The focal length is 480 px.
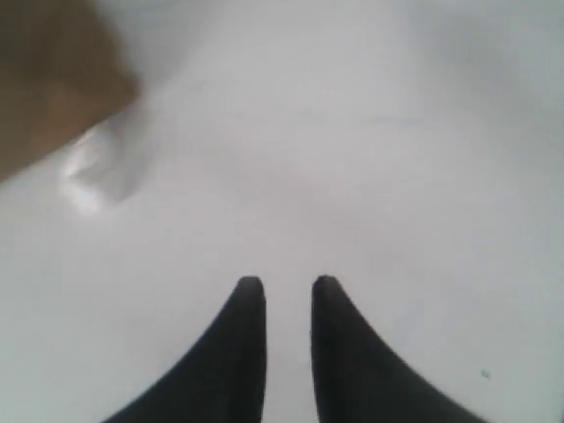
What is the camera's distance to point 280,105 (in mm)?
254

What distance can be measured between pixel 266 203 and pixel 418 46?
14.0 centimetres

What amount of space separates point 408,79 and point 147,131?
0.149m

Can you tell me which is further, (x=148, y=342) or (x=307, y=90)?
(x=307, y=90)

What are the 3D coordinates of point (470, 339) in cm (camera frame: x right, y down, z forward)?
(8.6, 5.8, 22.7)

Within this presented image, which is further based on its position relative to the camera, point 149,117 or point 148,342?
point 149,117

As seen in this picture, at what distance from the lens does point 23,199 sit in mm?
215

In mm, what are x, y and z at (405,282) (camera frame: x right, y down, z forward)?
(58, 34, 232)

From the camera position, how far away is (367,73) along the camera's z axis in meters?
0.272

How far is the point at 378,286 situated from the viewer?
0.229 meters

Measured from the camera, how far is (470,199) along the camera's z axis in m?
0.254

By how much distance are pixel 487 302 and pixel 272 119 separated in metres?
0.138

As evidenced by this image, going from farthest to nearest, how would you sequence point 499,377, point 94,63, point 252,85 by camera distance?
point 252,85, point 499,377, point 94,63

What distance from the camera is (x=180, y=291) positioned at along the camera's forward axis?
214mm

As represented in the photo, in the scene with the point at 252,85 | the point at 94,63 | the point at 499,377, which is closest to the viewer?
the point at 94,63

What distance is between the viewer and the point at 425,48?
286mm

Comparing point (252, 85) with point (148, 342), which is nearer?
point (148, 342)

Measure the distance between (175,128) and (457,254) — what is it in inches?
6.00

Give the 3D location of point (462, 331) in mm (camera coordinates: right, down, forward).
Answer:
(83, 55, 228)

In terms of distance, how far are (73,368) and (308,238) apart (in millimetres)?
112

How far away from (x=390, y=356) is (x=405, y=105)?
20.9 cm

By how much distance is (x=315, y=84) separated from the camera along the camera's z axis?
263mm

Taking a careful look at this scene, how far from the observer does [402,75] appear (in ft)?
0.904
